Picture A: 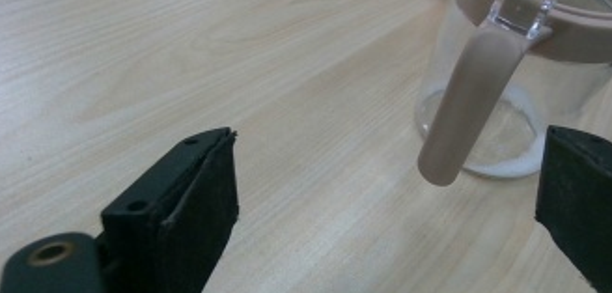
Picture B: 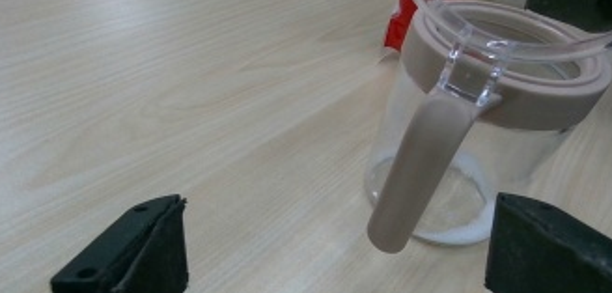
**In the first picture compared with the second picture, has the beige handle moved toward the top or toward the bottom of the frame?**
toward the top

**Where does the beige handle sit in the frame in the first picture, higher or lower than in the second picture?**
higher

